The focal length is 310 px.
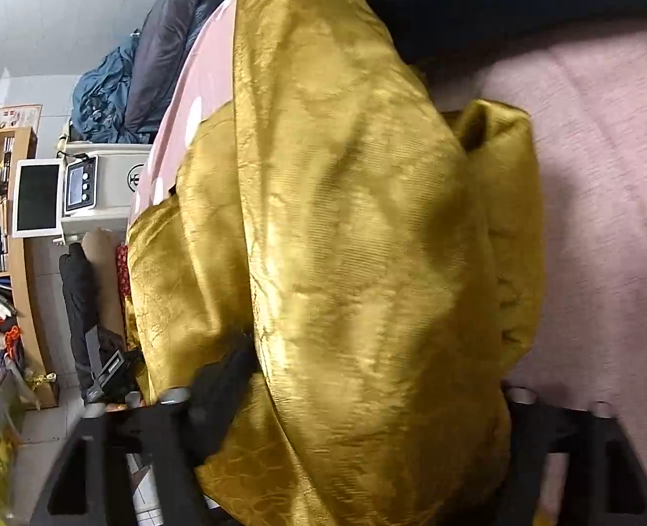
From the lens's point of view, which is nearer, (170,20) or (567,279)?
(567,279)

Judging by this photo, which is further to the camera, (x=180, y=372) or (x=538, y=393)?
(x=180, y=372)

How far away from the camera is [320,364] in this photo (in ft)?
0.207

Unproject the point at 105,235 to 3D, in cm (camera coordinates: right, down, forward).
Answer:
(-59.3, -6.6, 67.2)

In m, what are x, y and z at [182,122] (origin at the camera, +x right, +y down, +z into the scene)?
(-0.199, -0.191, 0.359)

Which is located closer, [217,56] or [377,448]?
[377,448]

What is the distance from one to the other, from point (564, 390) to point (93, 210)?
1363 millimetres

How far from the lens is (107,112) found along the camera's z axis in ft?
3.905

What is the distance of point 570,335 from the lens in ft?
0.214

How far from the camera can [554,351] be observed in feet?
0.227

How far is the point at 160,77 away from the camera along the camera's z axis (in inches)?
36.68

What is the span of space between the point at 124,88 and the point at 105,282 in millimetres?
1252

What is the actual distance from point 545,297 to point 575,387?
31 millimetres

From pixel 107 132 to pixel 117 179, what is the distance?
0.545m

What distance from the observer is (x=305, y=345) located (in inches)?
2.53

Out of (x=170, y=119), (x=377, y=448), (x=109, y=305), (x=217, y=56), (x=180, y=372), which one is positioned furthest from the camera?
(x=109, y=305)

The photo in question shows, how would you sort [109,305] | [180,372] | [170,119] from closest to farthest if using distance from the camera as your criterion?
[180,372], [170,119], [109,305]

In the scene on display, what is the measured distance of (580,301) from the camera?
0.063m

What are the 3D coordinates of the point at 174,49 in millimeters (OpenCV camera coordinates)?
(-532, -723, 773)

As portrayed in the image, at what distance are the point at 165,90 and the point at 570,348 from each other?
1.463 metres

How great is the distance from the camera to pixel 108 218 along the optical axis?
1005 millimetres

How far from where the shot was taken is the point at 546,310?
0.072 metres
